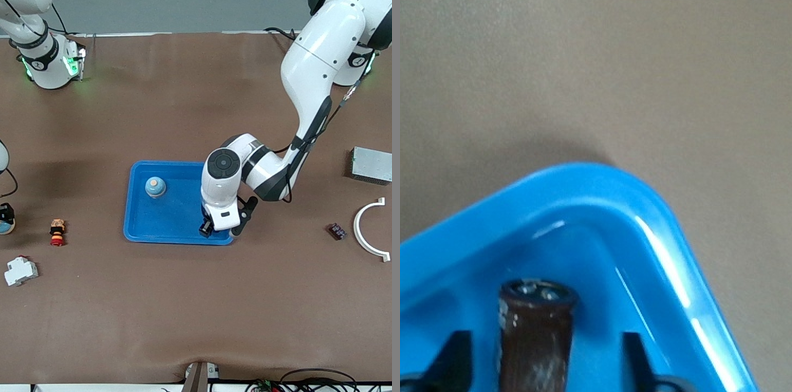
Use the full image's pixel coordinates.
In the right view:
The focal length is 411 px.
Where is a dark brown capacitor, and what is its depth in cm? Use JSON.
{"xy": [531, 370], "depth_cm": 13.8}
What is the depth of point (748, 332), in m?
0.175
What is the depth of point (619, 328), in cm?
16.6
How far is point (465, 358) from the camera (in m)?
0.149
